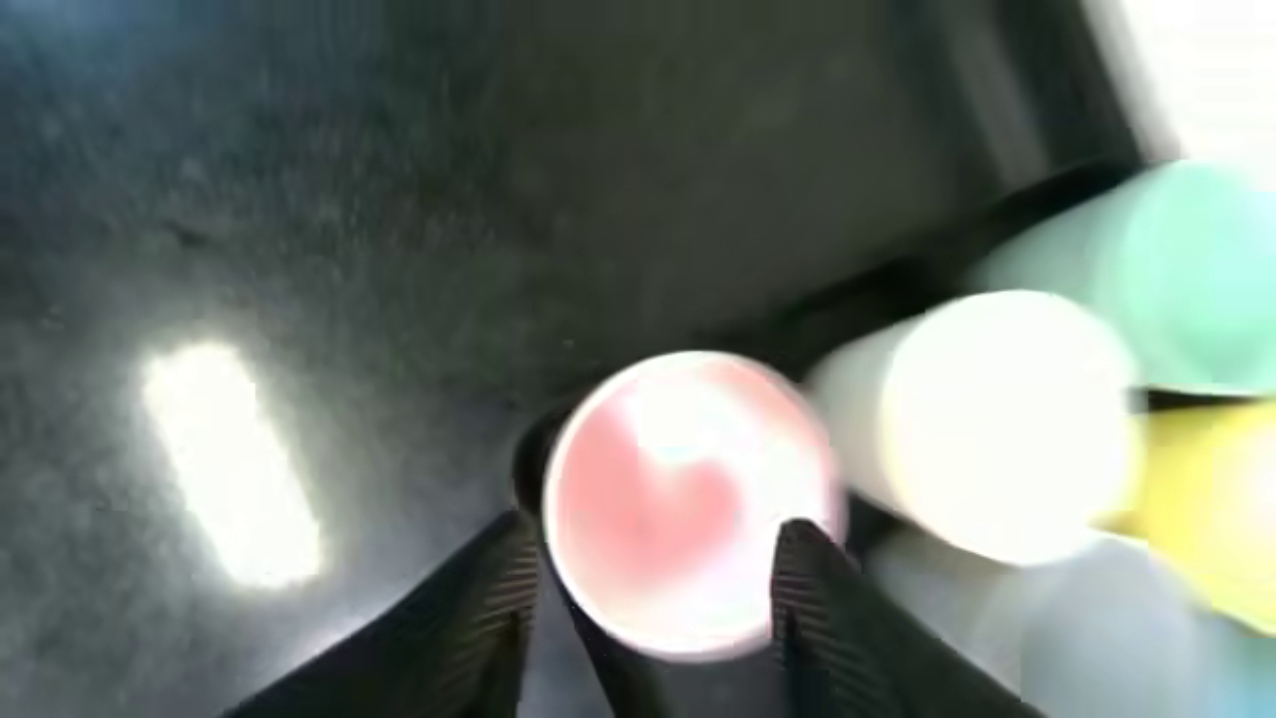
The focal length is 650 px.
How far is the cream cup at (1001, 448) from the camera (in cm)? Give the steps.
Physical size ~ 8.6 cm
Opposite edges: (941, 306), (1049, 562)
Size in the image = sqrt((1049 - 941)**2 + (562 - 306)**2) = 278 px
Depth = focal length * physical size / size in the image = 650 * 8.6 / 278 = 20.1 cm
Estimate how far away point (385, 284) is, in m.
0.24
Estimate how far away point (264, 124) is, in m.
0.23
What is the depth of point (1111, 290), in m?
0.22
